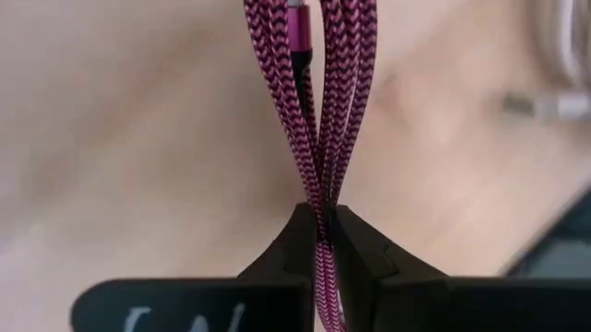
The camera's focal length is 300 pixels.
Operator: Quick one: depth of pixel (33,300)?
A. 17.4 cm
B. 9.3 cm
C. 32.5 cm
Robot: B
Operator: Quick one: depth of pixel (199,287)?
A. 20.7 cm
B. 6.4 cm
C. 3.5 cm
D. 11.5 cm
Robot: C
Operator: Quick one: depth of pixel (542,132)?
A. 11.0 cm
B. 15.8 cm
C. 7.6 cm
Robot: B
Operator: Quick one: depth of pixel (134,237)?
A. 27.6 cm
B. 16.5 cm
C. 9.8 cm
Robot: C
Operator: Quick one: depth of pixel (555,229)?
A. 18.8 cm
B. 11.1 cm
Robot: A
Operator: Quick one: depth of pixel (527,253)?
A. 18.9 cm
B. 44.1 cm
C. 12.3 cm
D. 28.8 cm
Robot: A
